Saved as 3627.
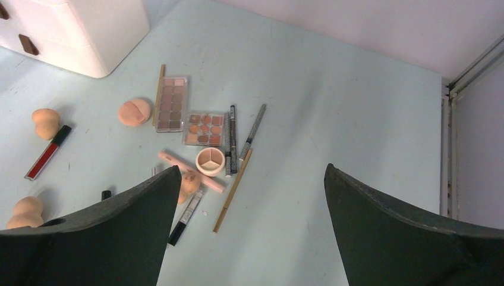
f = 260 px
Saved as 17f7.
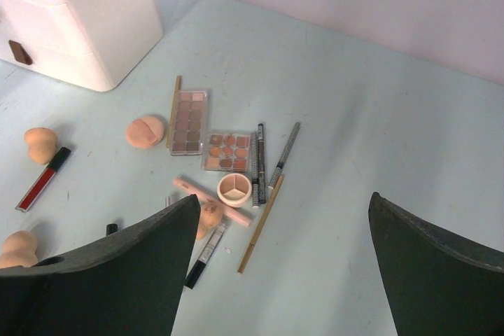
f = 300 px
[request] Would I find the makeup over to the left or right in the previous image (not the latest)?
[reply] Left
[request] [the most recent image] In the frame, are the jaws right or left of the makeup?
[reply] Right
